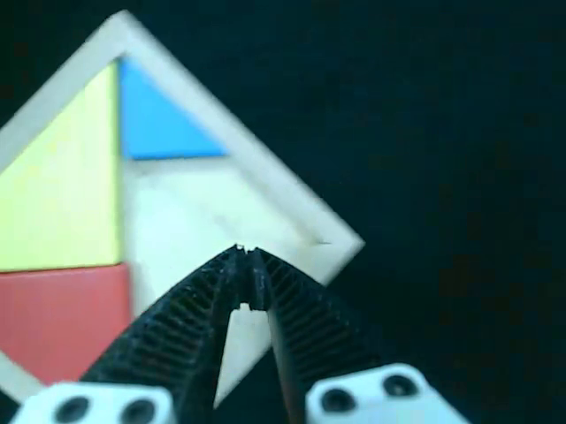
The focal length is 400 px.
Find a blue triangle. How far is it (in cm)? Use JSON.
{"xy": [155, 119], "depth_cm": 14.5}
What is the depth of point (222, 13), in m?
0.15
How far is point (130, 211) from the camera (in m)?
0.15
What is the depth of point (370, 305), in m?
0.16
